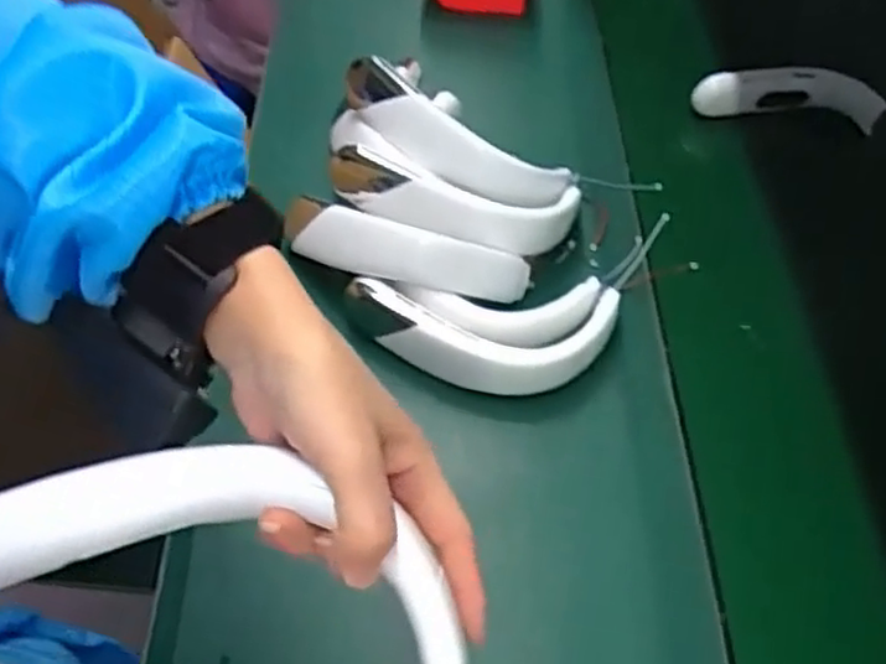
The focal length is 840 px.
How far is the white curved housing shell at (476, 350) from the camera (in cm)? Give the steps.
Edge pixels: (345, 306), (620, 307)
Physical size ≈ 22.6 cm
Apparent size = √((620 − 345)² + (307 − 306)²) = 275 px
Distance = focal length × physical size / apparent size = 840 × 22.6 / 275 = 69.0 cm
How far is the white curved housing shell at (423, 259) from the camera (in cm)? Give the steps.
Edge pixels: (286, 222), (526, 292)
Physical size ≈ 20.8 cm
Apparent size = √((526 − 286)² + (292 − 222)²) = 250 px
Distance = focal length × physical size / apparent size = 840 × 20.8 / 250 = 69.9 cm
